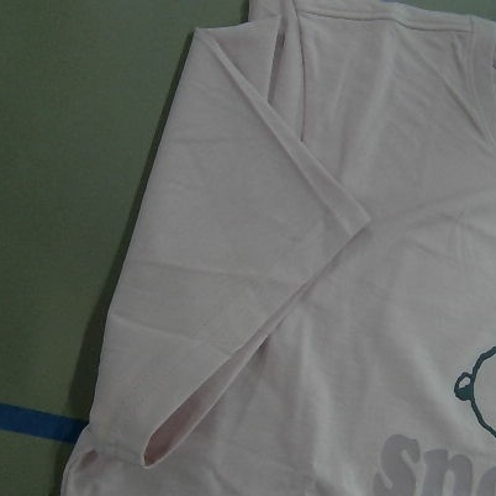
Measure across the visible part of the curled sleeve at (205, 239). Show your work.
True size ≈ 9.4 cm
Endpoints: (138, 218), (318, 274)
Size in pixels = sqrt((318 - 138)^2 + (274 - 218)^2) = 189 px
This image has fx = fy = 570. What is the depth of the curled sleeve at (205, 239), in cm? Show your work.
Distance = focal length * true size / size in pixels = 570 * 9.4 / 189 = 28.3 cm
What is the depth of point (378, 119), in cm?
33.2
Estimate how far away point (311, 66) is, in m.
0.32
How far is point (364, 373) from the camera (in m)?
0.30
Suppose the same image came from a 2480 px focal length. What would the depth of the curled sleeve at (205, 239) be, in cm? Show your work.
Distance = focal length * true size / size in pixels = 2480 * 9.4 / 189 = 123.3 cm
